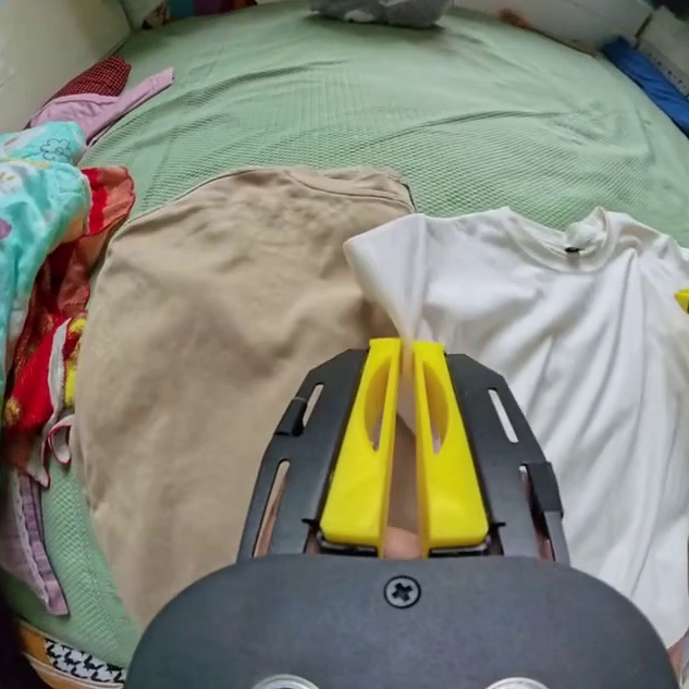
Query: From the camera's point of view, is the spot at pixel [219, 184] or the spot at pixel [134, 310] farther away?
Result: the spot at pixel [219, 184]
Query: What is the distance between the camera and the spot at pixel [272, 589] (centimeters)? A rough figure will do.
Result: 5cm
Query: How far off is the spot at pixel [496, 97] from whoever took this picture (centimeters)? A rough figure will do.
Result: 53cm
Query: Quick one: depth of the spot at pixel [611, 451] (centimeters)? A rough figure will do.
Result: 28cm
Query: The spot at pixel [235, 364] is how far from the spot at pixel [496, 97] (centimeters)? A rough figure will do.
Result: 80cm
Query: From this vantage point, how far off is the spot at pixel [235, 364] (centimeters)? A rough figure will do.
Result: 22cm
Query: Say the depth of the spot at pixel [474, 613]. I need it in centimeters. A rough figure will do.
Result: 4cm
